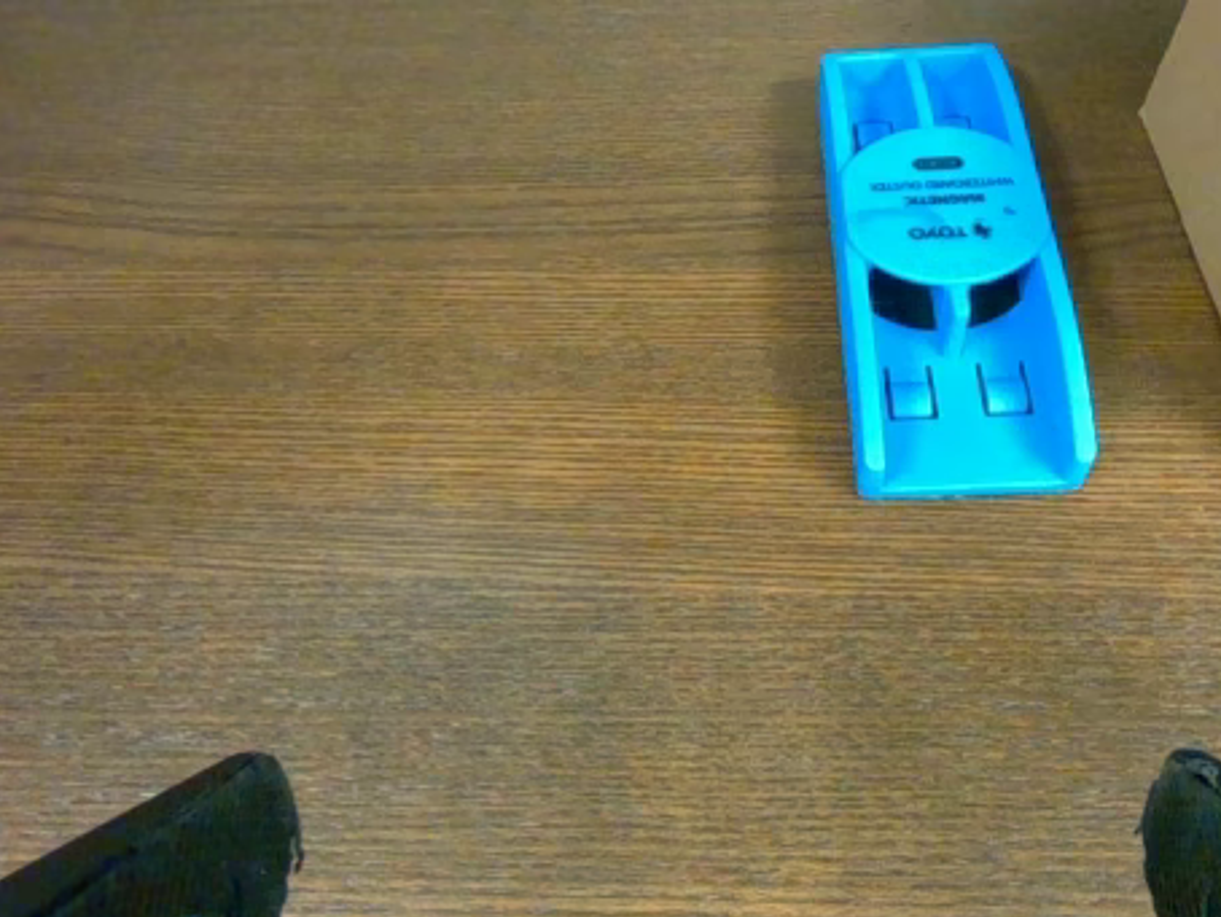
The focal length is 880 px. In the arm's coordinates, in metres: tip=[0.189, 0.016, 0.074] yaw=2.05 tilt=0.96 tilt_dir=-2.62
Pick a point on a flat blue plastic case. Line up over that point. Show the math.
Flat blue plastic case: at (950, 264)
Spot straight below the gripper: (746, 869)
Gap right in the picture ≈ 0.049 m
Gap up in the picture ≈ 0.128 m
Picture right, in the arm's axes = (cos(yaw), sin(yaw)) = (cos(2.05), sin(2.05)) = (-0.461, 0.887)
Picture up, in the arm's axes = (-sin(yaw), cos(yaw)) = (-0.887, -0.461)
Move = gap right × picture right + gap up × picture up = 0.049 × (-0.461, 0.887) + 0.128 × (-0.887, -0.461) = (-0.136, -0.016) m
New position = tip + move = (0.189, 0.016) + (-0.136, -0.016) = (0.053, 0.000) m
Length of the move = √((-0.136)² + (-0.016)²) = 0.137 m
Lined up before the move (within 0.02 m)? 0.137 ≥ 0.02, so no
